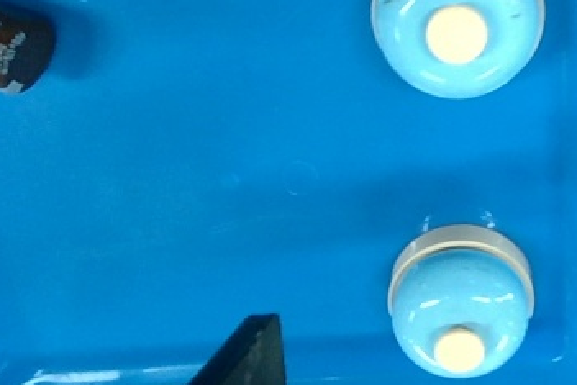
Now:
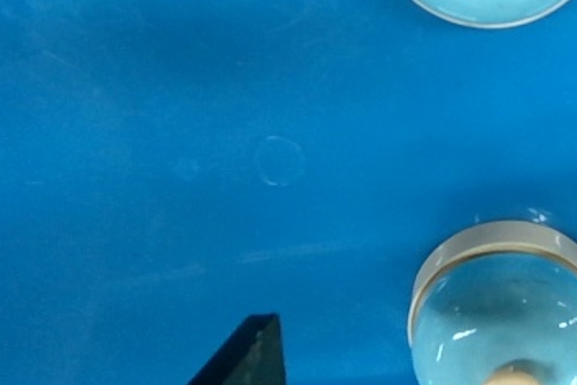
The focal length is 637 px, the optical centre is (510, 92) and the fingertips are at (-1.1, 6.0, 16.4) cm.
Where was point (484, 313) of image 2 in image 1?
[443, 291]
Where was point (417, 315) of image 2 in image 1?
[395, 291]
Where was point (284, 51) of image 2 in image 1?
[307, 102]
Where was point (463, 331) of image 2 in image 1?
[428, 303]
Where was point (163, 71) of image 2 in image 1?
[216, 112]
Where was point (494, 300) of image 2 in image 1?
[450, 282]
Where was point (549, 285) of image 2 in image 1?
[489, 272]
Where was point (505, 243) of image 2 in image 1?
[459, 241]
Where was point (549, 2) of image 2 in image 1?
[495, 85]
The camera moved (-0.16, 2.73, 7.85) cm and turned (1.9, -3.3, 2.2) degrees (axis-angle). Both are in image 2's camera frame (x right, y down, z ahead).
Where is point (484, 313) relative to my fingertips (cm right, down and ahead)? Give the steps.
Match in image 1: (443, 291)
Lens distortion: small
With the camera's turn undone = (443, 291) rotated by (-1.9, 3.3, -2.2) degrees = (488, 315)
Shift in x = 488 - 484 = 4 px, too small to triangulate
Estimated depth ≈ 17.4 cm
Right of the camera = (x - centre x) × depth / focal length = (484 - 510) × 17.4 / 637 = -0.7 cm
Down from the camera = (y - centre y) × depth / focal length = (313 - 92) × 17.4 / 637 = 6.0 cm
Offset = (right, down, depth) - fingertips = (-0.7, 6.0, 17.4) - (-1.1, 6.0, 16.4) = (0.4, 0.0, 1.0) cm
If I closed now, would that point be between the fingertips? maybe
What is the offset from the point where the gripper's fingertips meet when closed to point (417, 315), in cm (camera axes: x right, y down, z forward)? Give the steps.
Match in image 1: (395, 291)
Lens distortion: small
With the camera's turn undone = (395, 291) rotated by (-1.9, 3.3, -2.2) degrees = (440, 316)
Shift in x = 440 - 417 = 23 px
Pixels from centre = 440 - 510 = -70 px
Depth = (focal length × move right - pixels from centre × move ahead) / shift = (637 × (-0.16) - (-70) × 7.85) / 23 = (-101.92 - (-549.5)) / 23 = 447.58 / 23 = 19.5 cm
Right of the camera = (x - centre x) × depth / focal length = (417 - 510) × 19.5 / 637 = -2.8 cm
Down from the camera = (y - centre y) × depth / focal length = (315 - 92) × 19.5 / 637 = 6.8 cm
Offset = (right, down, depth) - fingertips = (-2.8, 6.8, 19.5) - (-1.1, 6.0, 16.4) = (-1.7, 0.8, 3.1) cm
If I closed now, would that point be between the fingertips? no
